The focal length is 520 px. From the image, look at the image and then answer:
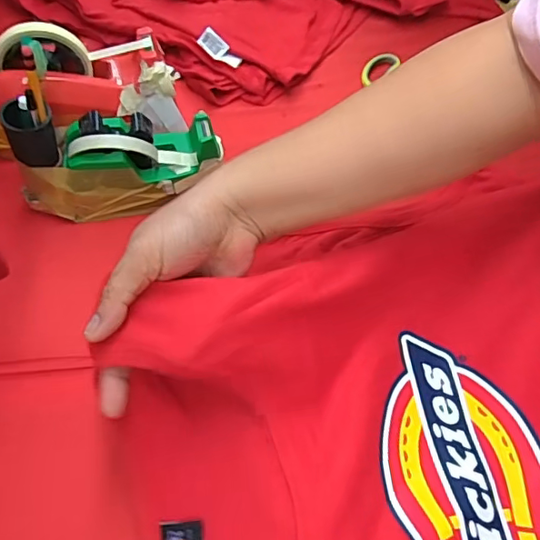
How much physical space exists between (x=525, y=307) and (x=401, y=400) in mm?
152

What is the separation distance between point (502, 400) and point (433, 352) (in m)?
0.067

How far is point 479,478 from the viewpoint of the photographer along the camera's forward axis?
39.9 centimetres

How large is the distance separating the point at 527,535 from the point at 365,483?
0.419ft

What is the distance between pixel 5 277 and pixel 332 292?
0.315 meters

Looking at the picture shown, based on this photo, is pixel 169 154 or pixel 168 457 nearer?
pixel 168 457

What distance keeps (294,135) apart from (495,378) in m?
0.267

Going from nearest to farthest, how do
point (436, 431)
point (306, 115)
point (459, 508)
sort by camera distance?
point (459, 508) < point (436, 431) < point (306, 115)

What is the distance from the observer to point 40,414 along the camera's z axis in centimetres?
42.3

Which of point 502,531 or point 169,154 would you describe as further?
point 169,154

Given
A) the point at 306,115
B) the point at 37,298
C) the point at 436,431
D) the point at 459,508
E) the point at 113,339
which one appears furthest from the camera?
the point at 306,115

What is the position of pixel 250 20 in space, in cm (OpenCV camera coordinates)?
(-2.5, -31.3, 65.0)

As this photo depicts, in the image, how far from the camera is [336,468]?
0.381m

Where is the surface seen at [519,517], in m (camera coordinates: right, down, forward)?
(0.188, 0.187, 0.390)

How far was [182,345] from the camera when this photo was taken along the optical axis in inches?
13.11

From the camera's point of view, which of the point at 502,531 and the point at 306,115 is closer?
the point at 502,531

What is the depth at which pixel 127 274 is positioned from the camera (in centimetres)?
33.1

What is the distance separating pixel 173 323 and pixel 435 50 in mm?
261

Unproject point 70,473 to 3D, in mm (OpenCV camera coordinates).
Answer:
(-155, 158, 402)

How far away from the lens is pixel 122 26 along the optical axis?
2.093 feet

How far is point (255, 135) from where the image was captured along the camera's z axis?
585 millimetres

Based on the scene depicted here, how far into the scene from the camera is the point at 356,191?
369 millimetres

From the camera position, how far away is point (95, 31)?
654 millimetres
